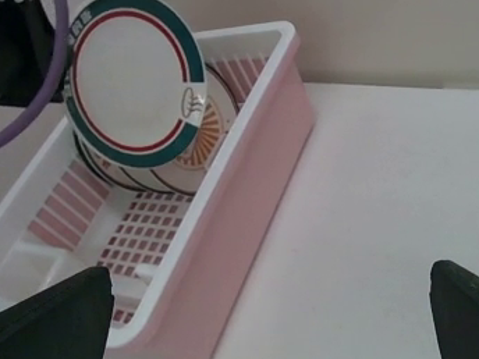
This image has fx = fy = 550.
| the pink dish rack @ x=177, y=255 ahead of fingertips along the gripper's axis | 205 mm |
| sideways offset of the pink dish rack from fingertips | left by 95 mm |
